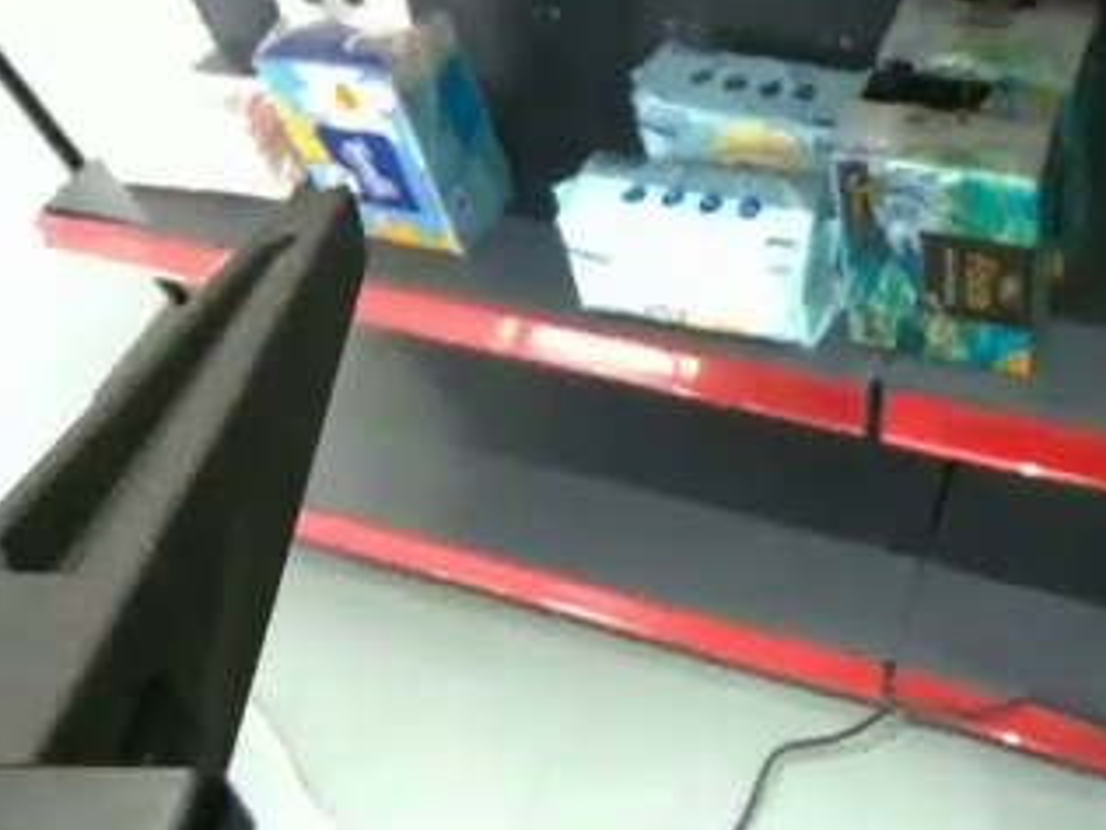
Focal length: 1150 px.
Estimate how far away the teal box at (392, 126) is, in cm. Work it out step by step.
True size ≈ 21.6 cm
Opposite edges: (345, 30), (454, 249)
Apparent size = √((454 − 345)² + (249 − 30)²) = 245 px
Distance from the camera = focal length × true size ÷ apparent size = 1150 × 21.6 ÷ 245 = 101.4 cm
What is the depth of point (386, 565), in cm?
151.6
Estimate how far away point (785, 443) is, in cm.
134.9
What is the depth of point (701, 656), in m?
1.285
